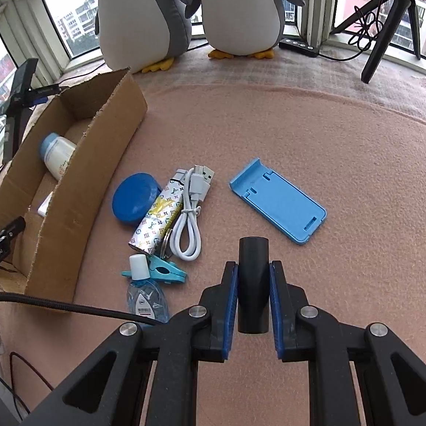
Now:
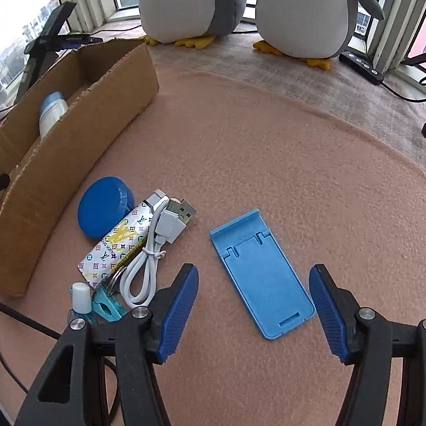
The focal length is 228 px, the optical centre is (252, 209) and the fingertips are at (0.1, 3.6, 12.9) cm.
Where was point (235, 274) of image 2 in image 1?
[259, 205]
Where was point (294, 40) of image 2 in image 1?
[240, 41]
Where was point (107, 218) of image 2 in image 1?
[142, 203]
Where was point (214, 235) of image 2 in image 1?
[233, 184]
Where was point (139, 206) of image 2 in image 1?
[168, 184]
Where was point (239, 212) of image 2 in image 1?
[245, 166]
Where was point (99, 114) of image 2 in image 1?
[110, 132]
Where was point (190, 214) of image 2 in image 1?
[210, 176]
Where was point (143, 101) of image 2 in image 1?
[138, 117]
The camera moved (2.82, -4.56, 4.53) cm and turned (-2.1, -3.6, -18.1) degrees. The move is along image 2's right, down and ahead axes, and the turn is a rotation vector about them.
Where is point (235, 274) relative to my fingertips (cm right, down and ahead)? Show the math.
Same point in image 1: (259, 205)
Lens distortion: small
With the camera's turn undone = (259, 205) rotated by (2.1, 3.6, 18.1) degrees = (275, 201)
Shift in y = 201 − 274 = -73 px
Pixels from centre = 201 − 209 = -8 px
Depth = (focal length × move down − pixels from centre × move ahead) / shift = (228 × (-4.56) − (-8) × 4.53) / (-73) = (-1039.68 − (-36.24)) / (-73) = -1003.44 / (-73) = 13.7 cm
Right of the camera = (x − centre x) × depth / focal length = (235 − 252) × 13.7 / 228 = -1.0 cm
Down from the camera = (y − centre y) × depth / focal length = (274 − 209) × 13.7 / 228 = 3.9 cm
From the fingertips = (right, down, depth) − fingertips = (-1.0, 3.9, 13.7) − (0.1, 3.6, 12.9) = (-1.1, 0.3, 0.8) cm
Would the fingertips close on that exact spot? maybe
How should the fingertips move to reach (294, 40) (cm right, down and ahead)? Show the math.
Same point in image 1: (240, 41)
Lens distortion: too large to triangulate
Depth ≈ 21.1 cm
Right of the camera ≈ 4.8 cm
Down from the camera ≈ -19.9 cm
From the fingertips = (right, down, depth) − fingertips = (4.8, -19.9, 21.1) − (0.1, 3.6, 12.9) = (4.7, -23.5, 8.2) cm
Would the fingertips close on that exact spot? no
